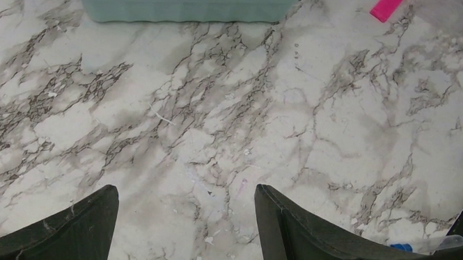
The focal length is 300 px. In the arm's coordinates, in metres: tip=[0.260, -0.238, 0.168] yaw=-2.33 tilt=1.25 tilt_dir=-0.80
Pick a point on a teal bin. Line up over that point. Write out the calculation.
Teal bin: at (124, 2)
Spot straight below the gripper: (174, 231)
Gap right in the image ≈ -0.063 m
Gap up in the image ≈ 0.233 m
Image right, in the arm's axes = (cos(yaw), sin(yaw)) = (cos(-2.33), sin(-2.33)) = (-0.688, -0.725)
Image up, in the arm's axes = (-sin(yaw), cos(yaw)) = (0.725, -0.688)
Move = gap right × image right + gap up × image up = -0.063 × (-0.688, -0.725) + 0.233 × (0.725, -0.688) = (0.212, -0.115) m
Target = tip + move = (0.260, -0.238) + (0.212, -0.115) = (0.472, -0.353) m
Distance to move = √(0.212² + (-0.115)²) = 0.241 m
Lined up to begin with (within 0.02 m)? 0.241 ≥ 0.02, so no
